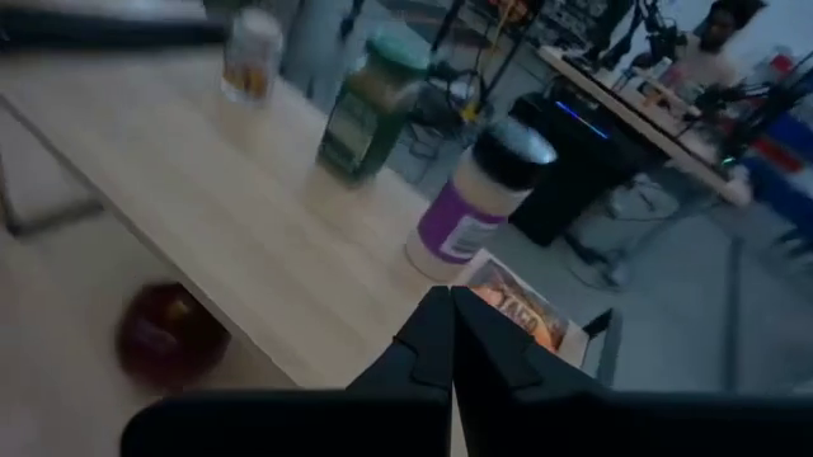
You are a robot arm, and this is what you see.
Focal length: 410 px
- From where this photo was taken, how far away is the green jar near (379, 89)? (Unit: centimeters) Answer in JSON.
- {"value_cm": 27.0}
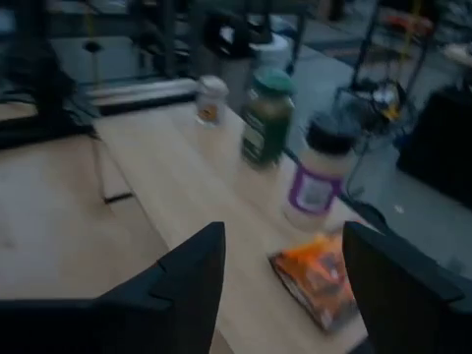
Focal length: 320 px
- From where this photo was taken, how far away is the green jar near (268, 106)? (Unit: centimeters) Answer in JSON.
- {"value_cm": 34.5}
